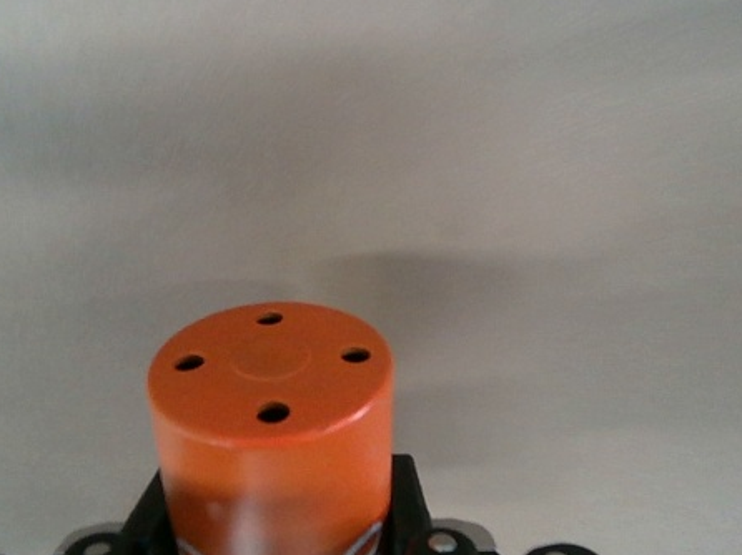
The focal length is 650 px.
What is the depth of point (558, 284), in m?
0.17
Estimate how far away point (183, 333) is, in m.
0.14
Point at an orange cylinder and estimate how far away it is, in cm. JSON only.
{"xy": [270, 396], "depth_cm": 11.6}
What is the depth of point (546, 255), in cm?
16.2
